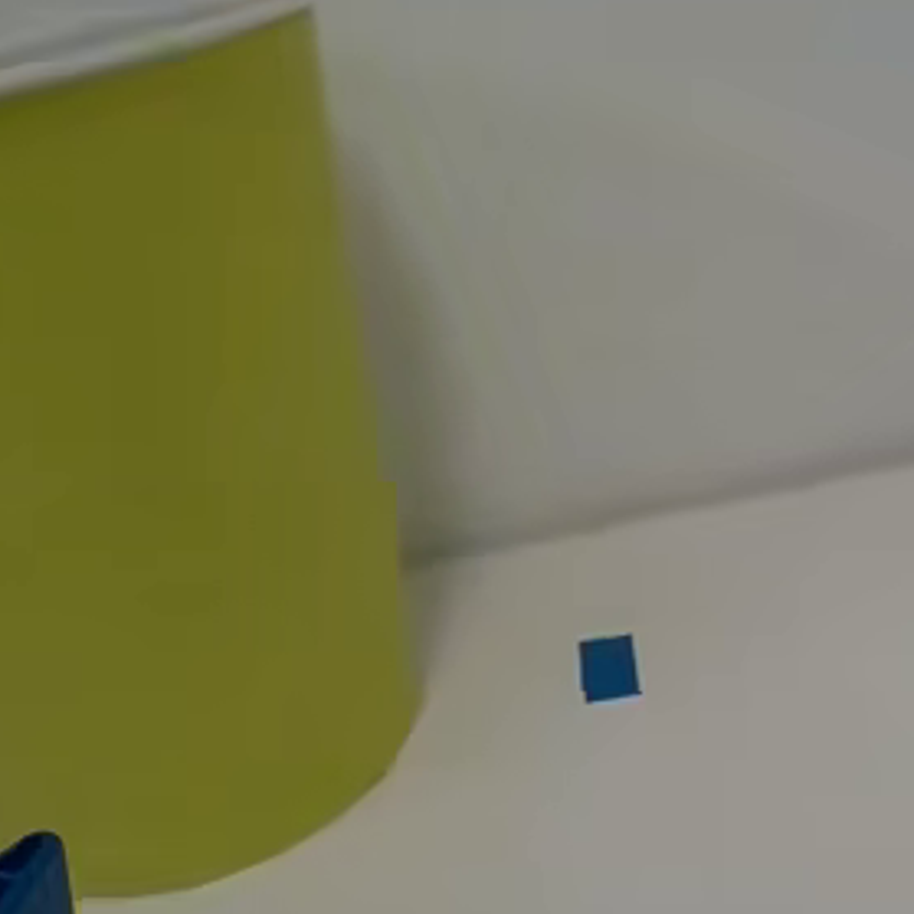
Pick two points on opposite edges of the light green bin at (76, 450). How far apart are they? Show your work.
True span ≈ 28.1 cm
Opposite edges: (2, 52), (147, 891)
Span in pixels = √((147 − 2)² + (891 − 52)²) = 851 px
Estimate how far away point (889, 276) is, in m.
0.502
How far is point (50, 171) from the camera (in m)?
0.279
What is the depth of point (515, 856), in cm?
36.4
